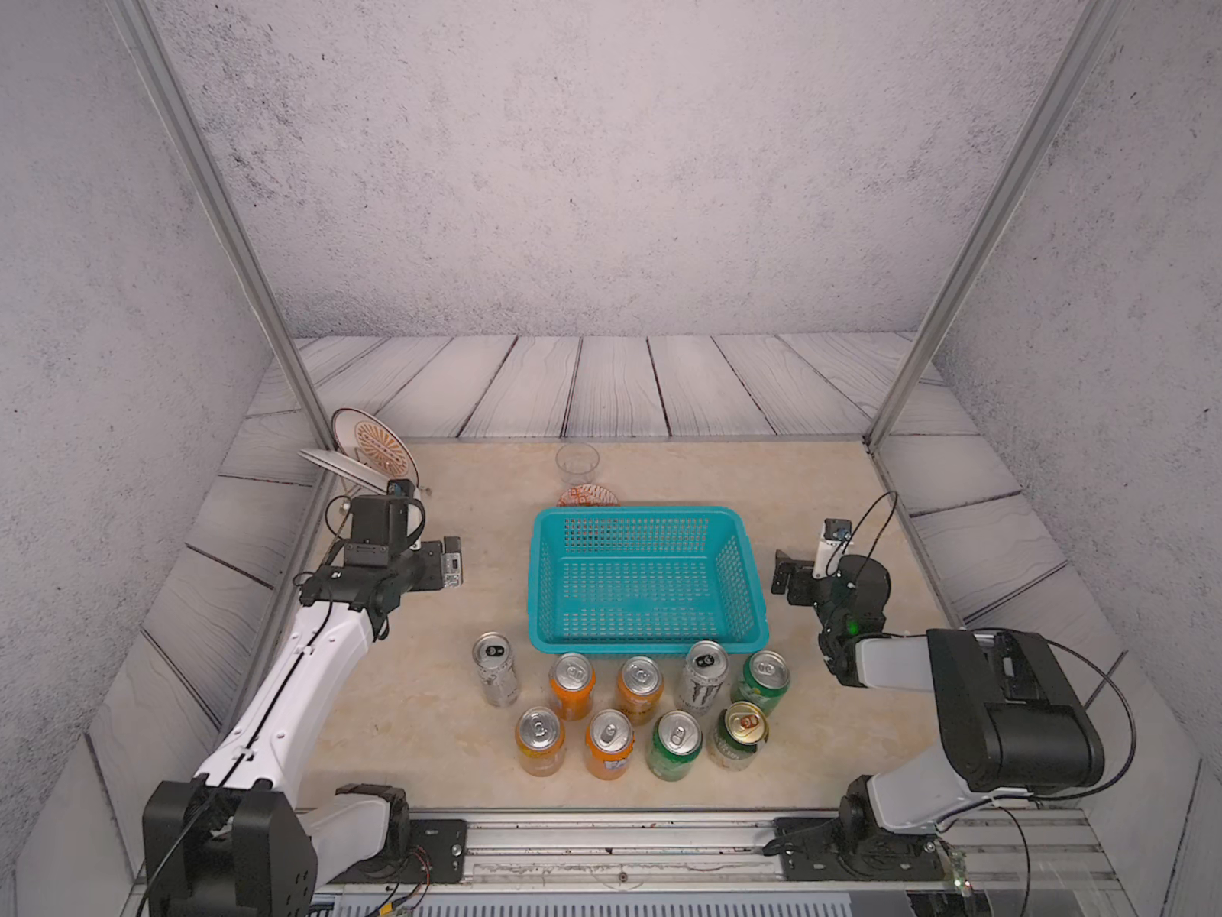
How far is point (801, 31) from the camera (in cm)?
74.1
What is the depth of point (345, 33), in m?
0.739
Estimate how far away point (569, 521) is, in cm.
108.7
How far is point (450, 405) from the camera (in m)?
1.209
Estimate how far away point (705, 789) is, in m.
0.803
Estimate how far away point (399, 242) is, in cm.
94.4
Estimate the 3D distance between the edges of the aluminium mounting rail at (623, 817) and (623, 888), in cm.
7.9
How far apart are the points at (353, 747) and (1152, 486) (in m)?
1.077
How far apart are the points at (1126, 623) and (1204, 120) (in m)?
0.568
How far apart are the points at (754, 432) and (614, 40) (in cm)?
77.6
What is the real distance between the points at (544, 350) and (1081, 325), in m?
0.805
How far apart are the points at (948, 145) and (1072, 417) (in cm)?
42.6
